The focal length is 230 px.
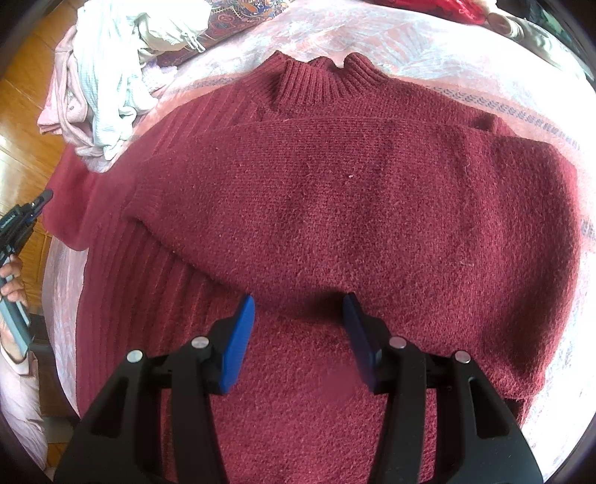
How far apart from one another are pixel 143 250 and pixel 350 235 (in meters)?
0.18

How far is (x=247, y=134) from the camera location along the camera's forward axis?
0.17 m

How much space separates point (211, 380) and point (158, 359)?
2.6 cm

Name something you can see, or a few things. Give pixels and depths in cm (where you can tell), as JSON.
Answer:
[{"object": "pink bedspread", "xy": [410, 41]}, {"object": "dark red knit sweater", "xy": [335, 209], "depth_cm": 13.6}]

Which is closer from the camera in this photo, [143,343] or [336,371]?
[336,371]

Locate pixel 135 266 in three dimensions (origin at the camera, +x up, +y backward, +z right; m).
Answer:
(-0.020, -0.177, -0.156)

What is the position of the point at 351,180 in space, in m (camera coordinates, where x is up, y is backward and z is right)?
(0.040, -0.137, 0.033)

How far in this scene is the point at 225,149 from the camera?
17.8cm

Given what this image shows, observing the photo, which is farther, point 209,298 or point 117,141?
point 117,141

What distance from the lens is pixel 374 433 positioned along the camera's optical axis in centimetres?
9.3

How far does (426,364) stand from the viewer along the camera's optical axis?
0.224 feet

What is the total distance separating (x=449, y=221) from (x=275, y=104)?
0.559 ft

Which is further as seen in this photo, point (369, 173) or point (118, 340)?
point (118, 340)

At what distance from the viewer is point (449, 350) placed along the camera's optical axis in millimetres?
94

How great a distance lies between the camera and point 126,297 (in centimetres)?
17.2

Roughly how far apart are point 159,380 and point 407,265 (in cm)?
12.8

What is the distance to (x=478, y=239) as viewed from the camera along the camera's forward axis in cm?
10.1

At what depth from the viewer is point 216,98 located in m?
0.21
